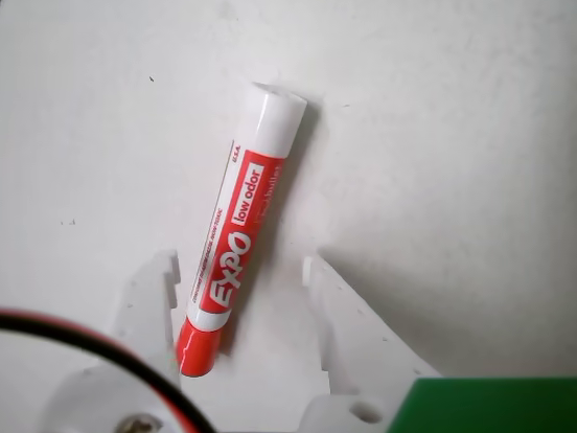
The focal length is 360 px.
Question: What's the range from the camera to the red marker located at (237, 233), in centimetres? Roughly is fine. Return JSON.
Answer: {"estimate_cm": 12}

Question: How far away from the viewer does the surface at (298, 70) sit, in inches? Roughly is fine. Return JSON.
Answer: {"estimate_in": 5}

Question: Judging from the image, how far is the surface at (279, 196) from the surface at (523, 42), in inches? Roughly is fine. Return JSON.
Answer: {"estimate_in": 3}

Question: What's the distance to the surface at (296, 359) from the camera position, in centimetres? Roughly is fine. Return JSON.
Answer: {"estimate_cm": 16}

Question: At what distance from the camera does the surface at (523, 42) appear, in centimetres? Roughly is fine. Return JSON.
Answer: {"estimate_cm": 10}

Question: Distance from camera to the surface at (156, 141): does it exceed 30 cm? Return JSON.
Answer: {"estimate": false}

